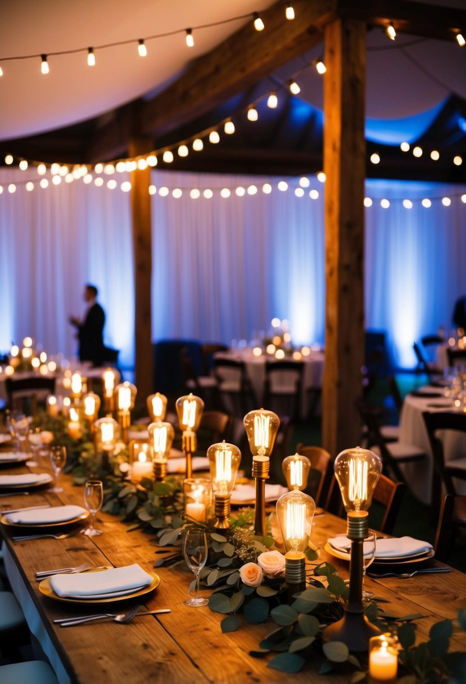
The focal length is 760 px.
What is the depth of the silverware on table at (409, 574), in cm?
197.6
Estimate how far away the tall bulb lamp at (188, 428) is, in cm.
249.8
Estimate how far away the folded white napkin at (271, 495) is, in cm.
273.6
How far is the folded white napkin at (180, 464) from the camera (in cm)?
328.3
